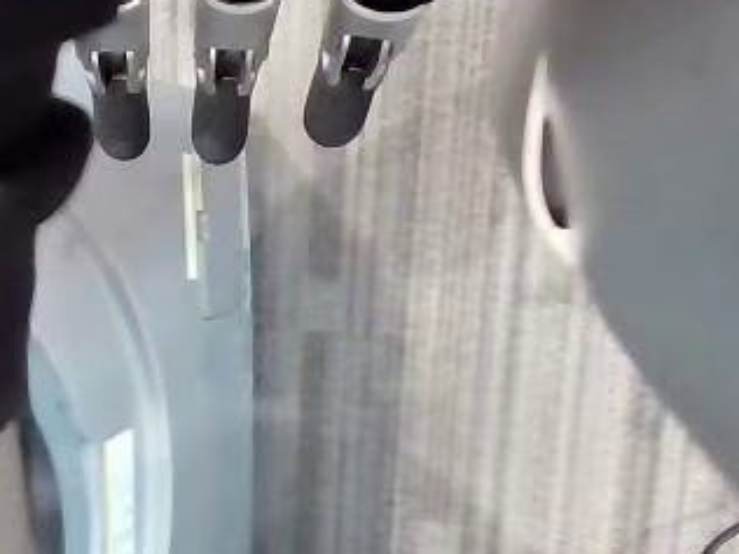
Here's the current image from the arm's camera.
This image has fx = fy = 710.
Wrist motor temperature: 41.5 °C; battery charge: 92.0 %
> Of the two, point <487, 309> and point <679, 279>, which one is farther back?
point <487, 309>
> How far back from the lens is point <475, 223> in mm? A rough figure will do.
591 millimetres
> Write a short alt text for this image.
Dark gripper tips above a streaky grey surface
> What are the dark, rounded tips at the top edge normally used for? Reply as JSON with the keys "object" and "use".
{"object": "gripper fingertips", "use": "gripping and holding objects"}
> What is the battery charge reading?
The battery charge is 92.0 %.
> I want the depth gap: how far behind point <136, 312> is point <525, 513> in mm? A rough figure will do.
202 millimetres
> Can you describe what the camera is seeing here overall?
The view looks down on a pale, streaky grey surface, with a smooth bluish-grey shape with a curved edge on the left. Three dark, rounded tips with metal-looking fittings reach in from the top. A large, blurry grey shape fills much of the right side, and something very dark blocks the upper left.
